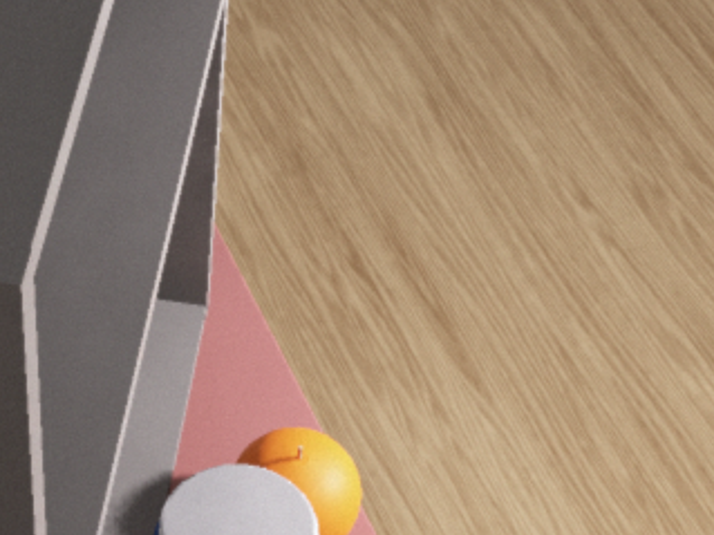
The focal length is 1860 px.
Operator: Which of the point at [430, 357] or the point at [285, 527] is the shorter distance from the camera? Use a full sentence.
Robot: Between the point at [430, 357] and the point at [285, 527], the one more in the foreground is the point at [285, 527].
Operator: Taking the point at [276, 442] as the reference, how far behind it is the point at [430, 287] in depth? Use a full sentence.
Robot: The additional distance from the camera to the point at [430, 287], beyond the point at [276, 442], is 133.2 centimetres.
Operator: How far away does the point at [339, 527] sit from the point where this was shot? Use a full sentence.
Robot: Looking through the camera, the point at [339, 527] is about 101.2 centimetres away.
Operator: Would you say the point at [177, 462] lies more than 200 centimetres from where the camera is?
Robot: no
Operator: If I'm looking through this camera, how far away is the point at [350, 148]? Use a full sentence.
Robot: From the look of it, the point at [350, 148] is 249.7 centimetres from the camera.
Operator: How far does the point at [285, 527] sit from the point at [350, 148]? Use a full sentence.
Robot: The 3D distance between the point at [350, 148] and the point at [285, 527] comes to 161.4 centimetres.
